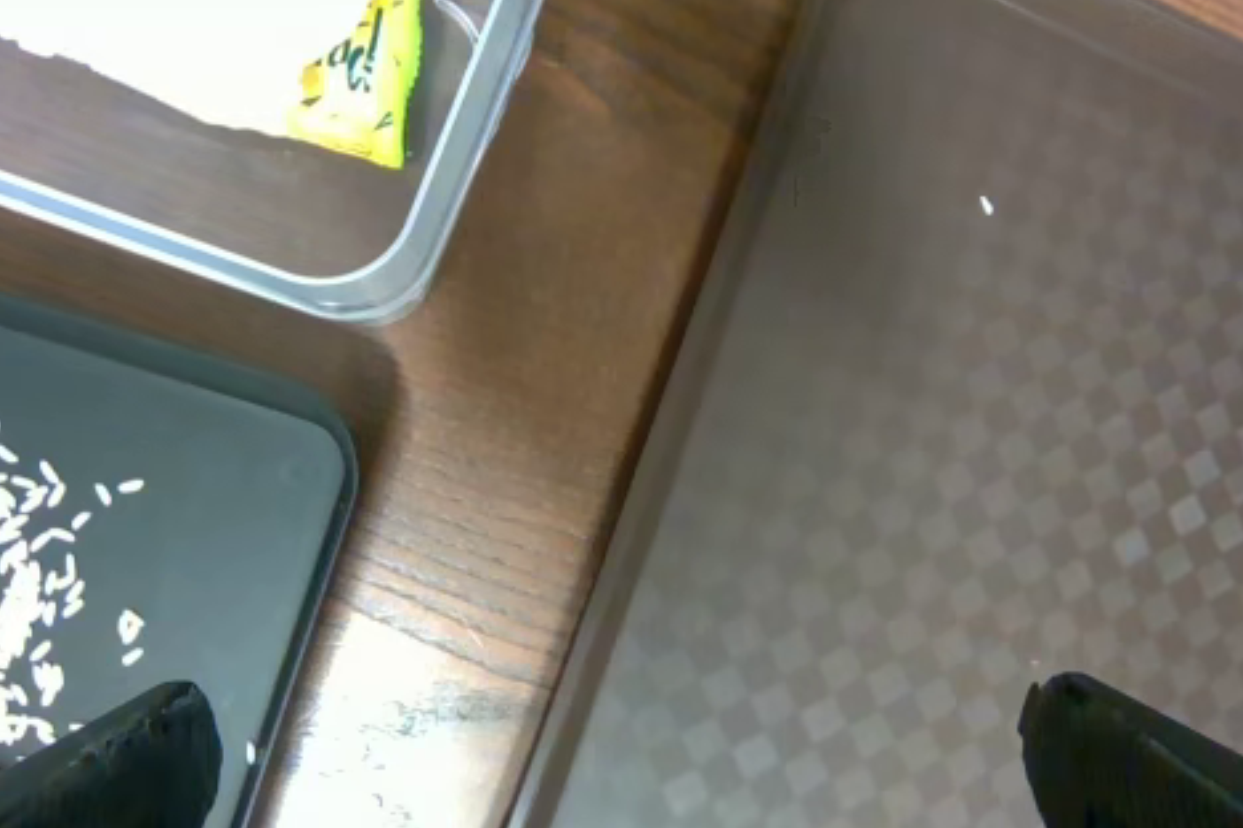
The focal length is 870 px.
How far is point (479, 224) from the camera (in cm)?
27.1
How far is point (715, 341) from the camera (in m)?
0.279
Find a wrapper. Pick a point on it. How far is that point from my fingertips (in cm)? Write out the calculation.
Where the fingertips would meet: pixel (612, 725), depth ≈ 9.5 cm
Wrapper: pixel (365, 62), depth ≈ 24.2 cm
Forward = object depth - fingertip depth = 24.2 - 9.5 = 14.7 cm
Right of the fingertips ≈ -7.1 cm
Down from the fingertips ≈ -13.5 cm
Straight-line distance = √(forward² + right² + down²) = √(14.7² + (-7.1)² + (-13.5)²) = 21.2 cm
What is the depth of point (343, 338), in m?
0.263
